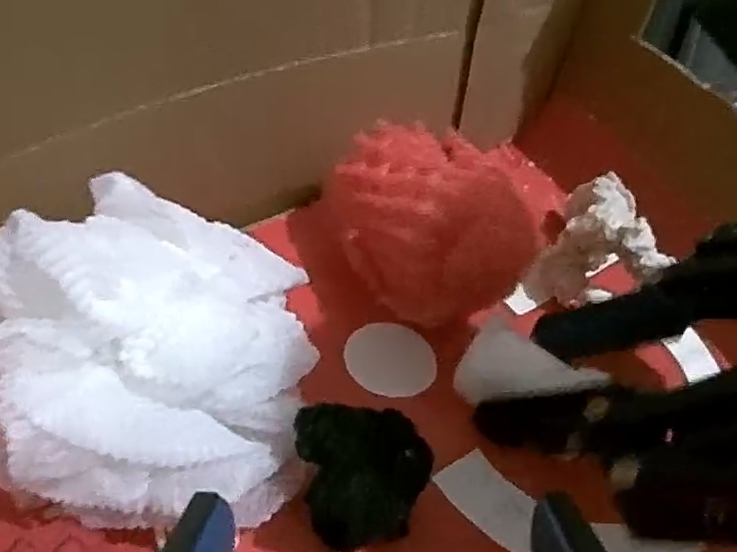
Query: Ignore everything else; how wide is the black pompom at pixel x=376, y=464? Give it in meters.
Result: Approx. 0.032 m.
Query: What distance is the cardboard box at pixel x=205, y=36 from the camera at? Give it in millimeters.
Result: Approx. 161 mm.
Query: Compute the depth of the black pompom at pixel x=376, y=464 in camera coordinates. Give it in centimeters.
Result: Approx. 15.0 cm.
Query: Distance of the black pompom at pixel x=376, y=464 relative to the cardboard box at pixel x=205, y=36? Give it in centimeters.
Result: Approx. 13.3 cm.
